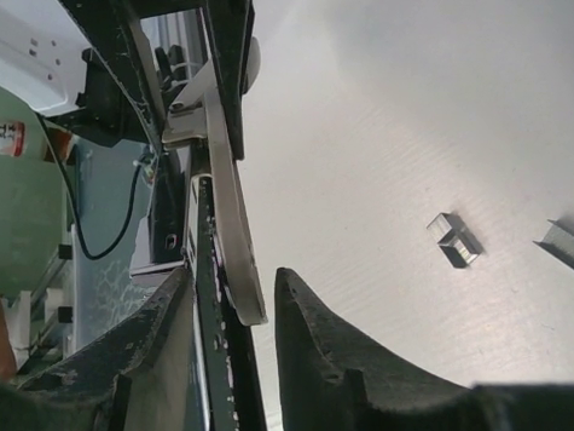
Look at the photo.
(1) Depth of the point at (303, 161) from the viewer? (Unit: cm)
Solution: 41.7 cm.
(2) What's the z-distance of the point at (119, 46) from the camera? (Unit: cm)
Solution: 20.3 cm.
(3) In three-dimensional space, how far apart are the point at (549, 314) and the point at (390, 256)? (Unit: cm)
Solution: 10.1 cm.
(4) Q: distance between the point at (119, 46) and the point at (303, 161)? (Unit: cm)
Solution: 23.0 cm.
